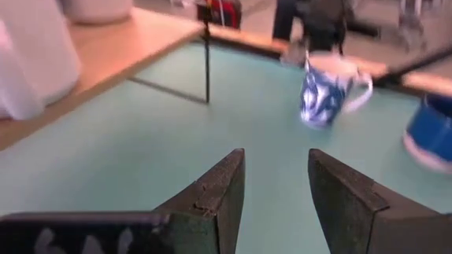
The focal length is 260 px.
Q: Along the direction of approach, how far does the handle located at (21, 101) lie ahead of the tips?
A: Around 4.1 cm
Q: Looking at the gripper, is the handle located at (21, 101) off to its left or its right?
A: Left
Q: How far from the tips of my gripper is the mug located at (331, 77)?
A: Around 31.5 cm
